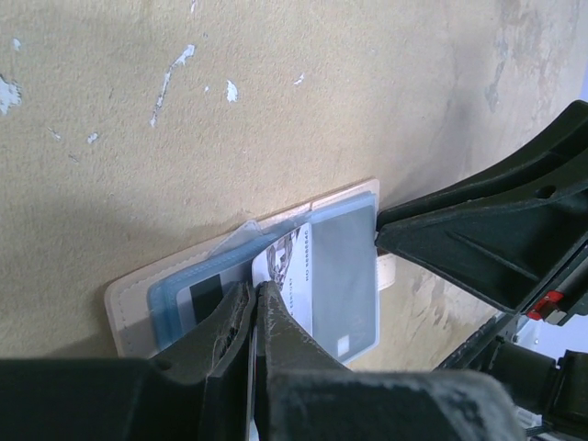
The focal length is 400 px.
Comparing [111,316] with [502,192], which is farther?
[502,192]

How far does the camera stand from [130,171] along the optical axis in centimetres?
12.3

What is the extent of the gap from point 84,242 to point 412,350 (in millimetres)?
279

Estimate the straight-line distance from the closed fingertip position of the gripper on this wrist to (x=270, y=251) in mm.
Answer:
22

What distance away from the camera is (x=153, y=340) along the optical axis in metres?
0.137

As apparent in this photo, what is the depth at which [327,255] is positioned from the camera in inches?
7.66

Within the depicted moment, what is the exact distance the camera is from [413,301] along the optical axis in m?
0.302

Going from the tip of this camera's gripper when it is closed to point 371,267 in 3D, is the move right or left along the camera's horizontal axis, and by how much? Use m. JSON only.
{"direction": "right", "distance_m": 0.057}

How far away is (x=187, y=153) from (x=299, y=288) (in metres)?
0.083

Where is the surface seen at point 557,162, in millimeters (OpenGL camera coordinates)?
(131, 29, -201)

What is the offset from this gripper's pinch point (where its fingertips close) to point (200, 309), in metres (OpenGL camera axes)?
(-0.022, -0.007, 0.000)

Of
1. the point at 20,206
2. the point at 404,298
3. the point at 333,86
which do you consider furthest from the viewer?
the point at 404,298

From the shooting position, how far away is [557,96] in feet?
1.590

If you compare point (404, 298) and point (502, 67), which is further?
point (502, 67)

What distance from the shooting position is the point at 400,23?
0.213 metres

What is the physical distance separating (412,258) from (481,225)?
0.039 meters

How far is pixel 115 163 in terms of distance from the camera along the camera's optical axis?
11.9 centimetres

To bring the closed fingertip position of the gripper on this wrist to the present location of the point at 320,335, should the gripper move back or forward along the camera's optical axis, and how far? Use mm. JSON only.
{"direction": "forward", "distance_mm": 52}

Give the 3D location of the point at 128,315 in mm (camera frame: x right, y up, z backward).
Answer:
(-56, -32, -129)

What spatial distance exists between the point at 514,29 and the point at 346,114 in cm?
23.5

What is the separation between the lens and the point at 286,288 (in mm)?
176

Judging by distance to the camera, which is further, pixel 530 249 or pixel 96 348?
pixel 530 249

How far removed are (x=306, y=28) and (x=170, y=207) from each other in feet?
0.308

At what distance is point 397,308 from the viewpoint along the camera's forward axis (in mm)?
283

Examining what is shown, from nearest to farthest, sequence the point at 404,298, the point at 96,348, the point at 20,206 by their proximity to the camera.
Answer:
the point at 20,206, the point at 96,348, the point at 404,298

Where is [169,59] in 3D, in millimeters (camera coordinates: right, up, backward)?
(-40, 51, -124)

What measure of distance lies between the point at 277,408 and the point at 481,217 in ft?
0.633
